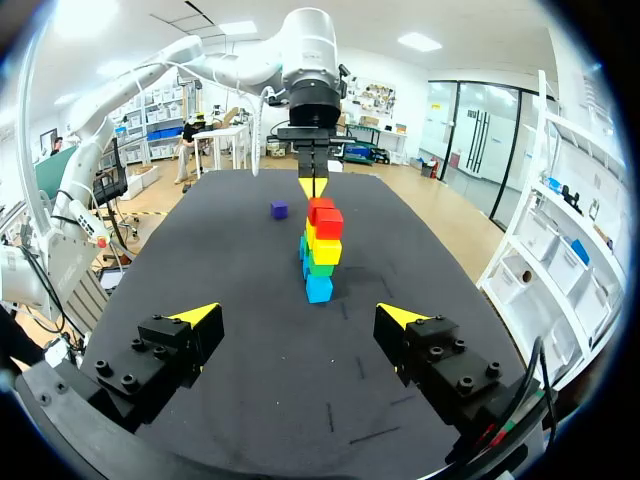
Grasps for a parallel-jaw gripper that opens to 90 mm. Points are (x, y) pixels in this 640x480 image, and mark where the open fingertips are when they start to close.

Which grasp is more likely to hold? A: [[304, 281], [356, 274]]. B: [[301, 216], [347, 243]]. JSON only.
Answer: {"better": "B", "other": "misses"}

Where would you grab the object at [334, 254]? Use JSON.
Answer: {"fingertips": [[299, 222], [346, 232]]}

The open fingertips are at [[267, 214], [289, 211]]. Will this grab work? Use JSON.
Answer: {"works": true}

